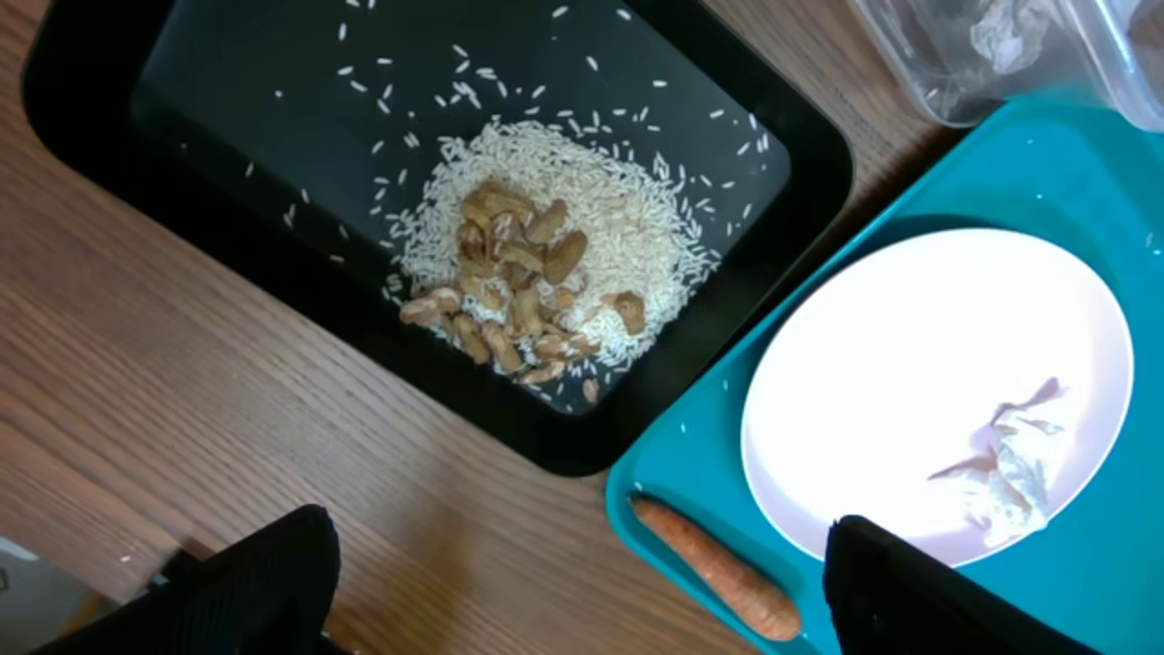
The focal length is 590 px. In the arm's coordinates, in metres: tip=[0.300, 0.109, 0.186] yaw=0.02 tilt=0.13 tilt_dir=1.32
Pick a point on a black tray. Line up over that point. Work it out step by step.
Black tray: pixel (155, 73)
Where the gripper would land: (568, 278)
Offset right in the image ≈ -0.173 m
Offset up in the image ≈ 0.081 m
Image right, in the arm's axes = (cos(yaw), sin(yaw)) = (cos(0.02), sin(0.02)) = (1.000, 0.020)
Image up, in the arm's axes = (-sin(yaw), cos(yaw)) = (-0.020, 1.000)
Move = offset right × image right + offset up × image up = -0.173 × (1.000, 0.020) + 0.081 × (-0.020, 1.000) = (-0.175, 0.078) m
Goal = tip + move = (0.300, 0.109) + (-0.175, 0.078) = (0.125, 0.187) m
Distance to move = √((-0.175)² + 0.078²) = 0.192 m
Lined up before the move (within 0.02 m)? 0.192 ≥ 0.02, so no
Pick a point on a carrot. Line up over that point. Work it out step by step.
Carrot: pixel (746, 590)
Where the gripper would land: (568, 278)
Offset right in the image ≈ 0.097 m
Offset up in the image ≈ -0.172 m
Image right, in the arm's axes = (cos(yaw), sin(yaw)) = (cos(0.02), sin(0.02)) = (1.000, 0.020)
Image up, in the arm's axes = (-sin(yaw), cos(yaw)) = (-0.020, 1.000)
Move = offset right × image right + offset up × image up = 0.097 × (1.000, 0.020) + (-0.172) × (-0.020, 1.000) = (0.100, -0.170) m
Goal = tip + move = (0.300, 0.109) + (0.100, -0.170) = (0.400, -0.061) m
Distance to move = √(0.100² + (-0.170)²) = 0.197 m
Lined up before the move (within 0.02 m)? 0.197 ≥ 0.02, so no
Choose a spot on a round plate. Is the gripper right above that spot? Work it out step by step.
Round plate: pixel (968, 315)
Where the gripper would land: (568, 278)
Offset right in the image ≈ 0.193 m
Offset up in the image ≈ -0.021 m
Image right, in the arm's axes = (cos(yaw), sin(yaw)) = (cos(0.02), sin(0.02)) = (1.000, 0.020)
Image up, in the arm's axes = (-sin(yaw), cos(yaw)) = (-0.020, 1.000)
Move = offset right × image right + offset up × image up = 0.193 × (1.000, 0.020) + (-0.021) × (-0.020, 1.000) = (0.193, -0.017) m
Goal = tip + move = (0.300, 0.109) + (0.193, -0.017) = (0.493, 0.092) m
Distance to move = √(0.193² + (-0.017)²) = 0.194 m
Lined up (within 0.02 m)? 0.194 ≥ 0.02, so no
